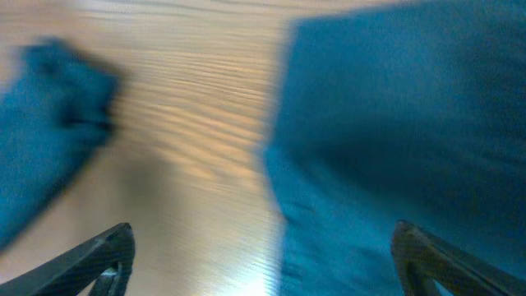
Prompt: Please tell me the depth of the navy garment near column 53, row 105 as seen from the camera. Roughly is fine.
Response: 0.31m

Prompt: Tell me whether the navy garment near column 53, row 105 is left or right of the end effector.
Response: left

